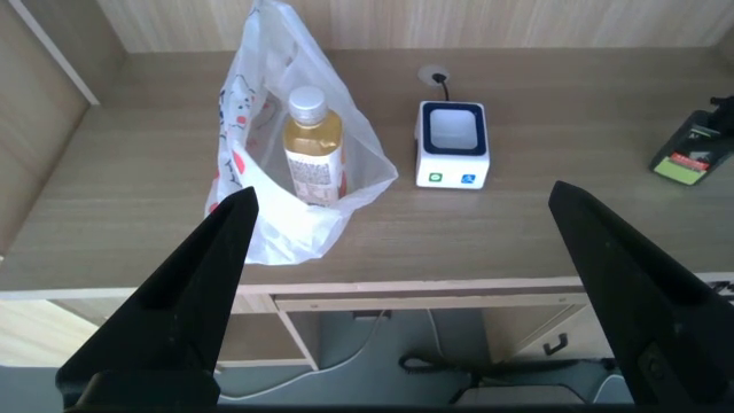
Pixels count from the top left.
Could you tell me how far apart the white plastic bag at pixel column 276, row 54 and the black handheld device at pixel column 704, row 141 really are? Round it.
58 cm
